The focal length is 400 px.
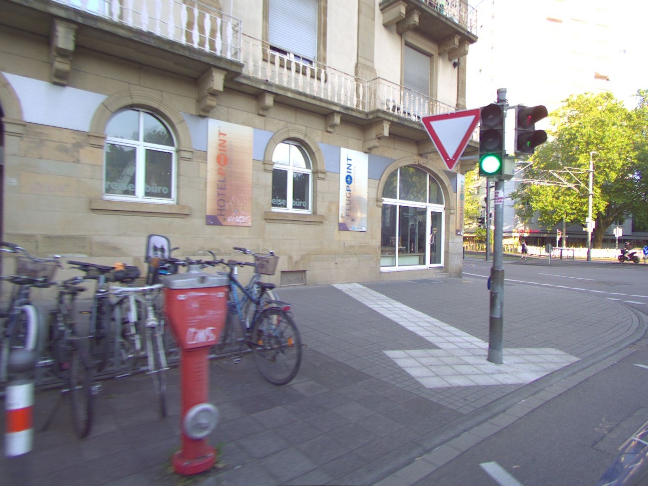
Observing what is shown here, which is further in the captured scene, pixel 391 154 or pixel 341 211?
pixel 391 154

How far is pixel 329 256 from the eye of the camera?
1086 cm

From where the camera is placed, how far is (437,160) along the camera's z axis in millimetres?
13863

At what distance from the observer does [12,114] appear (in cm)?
648

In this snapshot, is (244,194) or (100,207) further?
(244,194)

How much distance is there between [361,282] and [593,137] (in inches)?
1941

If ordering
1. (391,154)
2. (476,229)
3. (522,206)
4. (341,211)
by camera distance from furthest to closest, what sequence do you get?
(476,229) → (522,206) → (391,154) → (341,211)

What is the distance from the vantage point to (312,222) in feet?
34.2

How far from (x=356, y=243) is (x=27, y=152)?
7.75 metres

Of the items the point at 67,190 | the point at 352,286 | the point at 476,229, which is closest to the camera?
the point at 67,190

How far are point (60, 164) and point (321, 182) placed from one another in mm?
5827

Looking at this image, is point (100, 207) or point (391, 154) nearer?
point (100, 207)

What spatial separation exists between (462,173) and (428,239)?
2444 inches

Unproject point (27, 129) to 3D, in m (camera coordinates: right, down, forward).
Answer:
(-4.89, -1.80, 6.60)

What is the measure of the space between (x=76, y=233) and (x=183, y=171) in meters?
2.25

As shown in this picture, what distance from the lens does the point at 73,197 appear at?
23.1ft

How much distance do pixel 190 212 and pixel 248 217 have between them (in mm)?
1390

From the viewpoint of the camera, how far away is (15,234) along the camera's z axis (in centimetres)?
653

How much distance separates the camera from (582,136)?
47.5 metres

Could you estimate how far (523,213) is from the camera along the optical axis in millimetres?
62854

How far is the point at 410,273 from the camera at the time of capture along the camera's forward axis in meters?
13.1

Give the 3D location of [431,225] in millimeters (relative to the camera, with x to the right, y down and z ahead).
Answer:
(3769, -592, 14119)

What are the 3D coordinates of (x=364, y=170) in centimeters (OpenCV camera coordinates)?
(117, -202, 1160)
